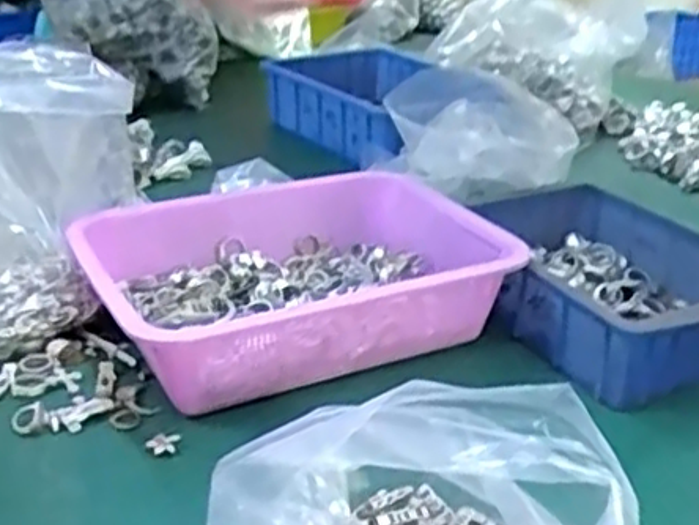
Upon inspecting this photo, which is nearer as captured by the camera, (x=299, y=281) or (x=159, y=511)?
(x=159, y=511)

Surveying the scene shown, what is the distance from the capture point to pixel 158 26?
4.054 feet

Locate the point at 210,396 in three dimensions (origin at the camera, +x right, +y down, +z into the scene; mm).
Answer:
(-91, 87, 580)

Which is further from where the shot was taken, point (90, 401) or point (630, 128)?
point (630, 128)

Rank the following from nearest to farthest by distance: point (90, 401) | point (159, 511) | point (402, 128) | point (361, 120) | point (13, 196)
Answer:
point (159, 511), point (90, 401), point (13, 196), point (402, 128), point (361, 120)

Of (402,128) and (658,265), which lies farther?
(402,128)

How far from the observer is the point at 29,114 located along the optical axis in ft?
2.082

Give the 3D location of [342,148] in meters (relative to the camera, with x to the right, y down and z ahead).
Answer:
(-0.009, -0.141, 1.101)

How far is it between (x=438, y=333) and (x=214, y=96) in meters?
0.786

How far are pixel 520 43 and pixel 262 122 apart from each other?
377mm

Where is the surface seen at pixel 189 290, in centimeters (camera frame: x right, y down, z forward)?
(-11.8, 2.1, 65.4)

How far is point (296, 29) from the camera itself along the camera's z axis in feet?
5.078

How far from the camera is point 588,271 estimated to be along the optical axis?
73.3 centimetres

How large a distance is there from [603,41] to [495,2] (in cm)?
16.9

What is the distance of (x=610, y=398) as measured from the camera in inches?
23.68

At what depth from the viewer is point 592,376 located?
2.022 ft

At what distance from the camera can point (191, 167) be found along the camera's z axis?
3.429ft

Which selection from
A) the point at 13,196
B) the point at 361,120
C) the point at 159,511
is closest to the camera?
the point at 159,511

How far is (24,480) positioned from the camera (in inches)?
20.74

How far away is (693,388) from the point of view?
62.8 centimetres

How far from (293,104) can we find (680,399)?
0.707 metres

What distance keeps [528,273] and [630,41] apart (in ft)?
2.453

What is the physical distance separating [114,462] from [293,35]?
3.719 ft
